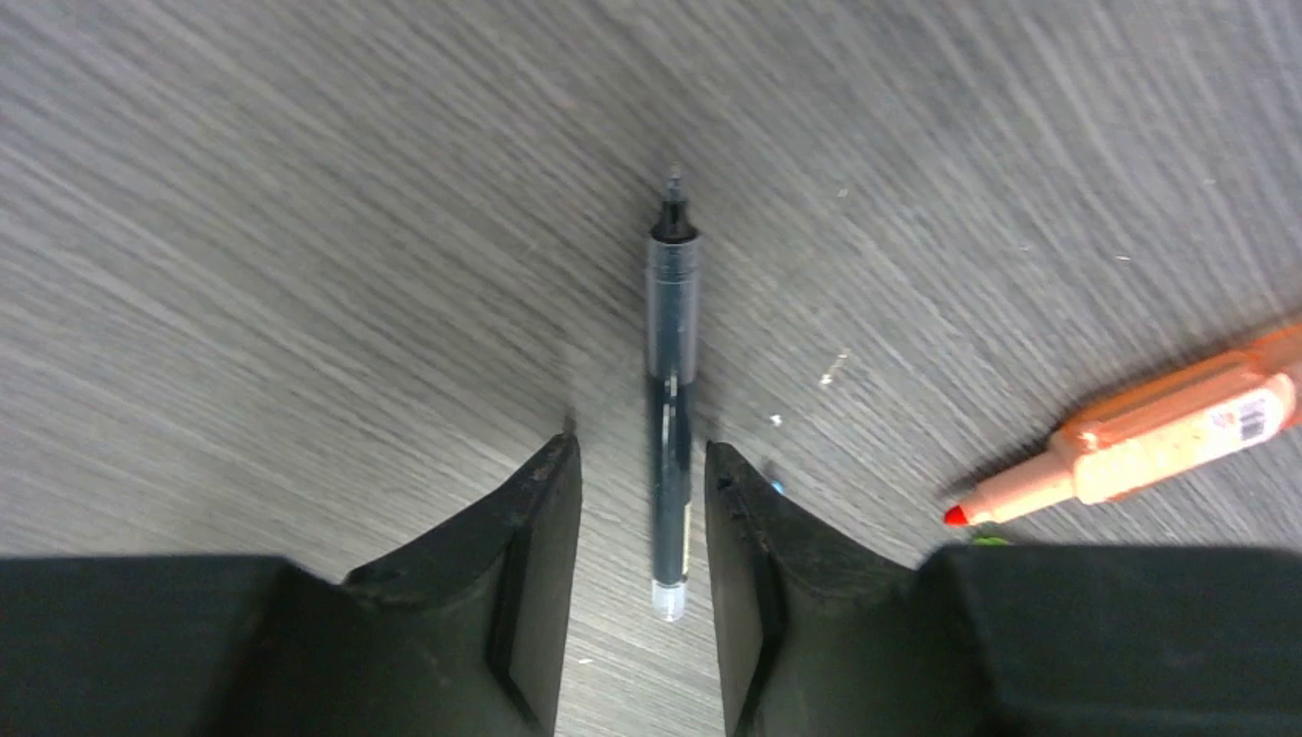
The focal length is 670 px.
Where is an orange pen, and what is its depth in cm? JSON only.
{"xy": [1213, 407], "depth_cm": 14.5}
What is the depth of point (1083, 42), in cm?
11.2
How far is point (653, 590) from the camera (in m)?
0.178
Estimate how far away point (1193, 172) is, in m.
0.127
